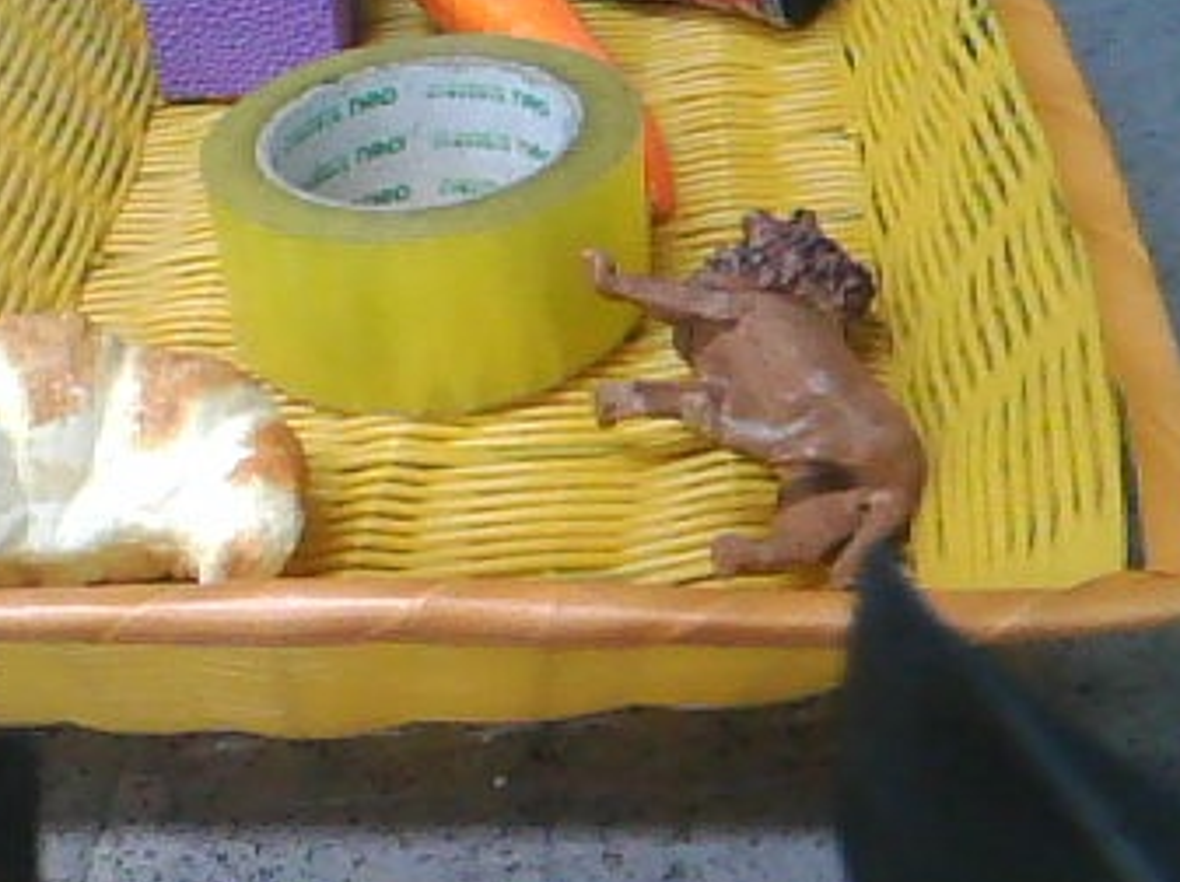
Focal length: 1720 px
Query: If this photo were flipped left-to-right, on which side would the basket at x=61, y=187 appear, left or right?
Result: right
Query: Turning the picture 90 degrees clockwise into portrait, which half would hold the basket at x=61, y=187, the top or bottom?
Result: top
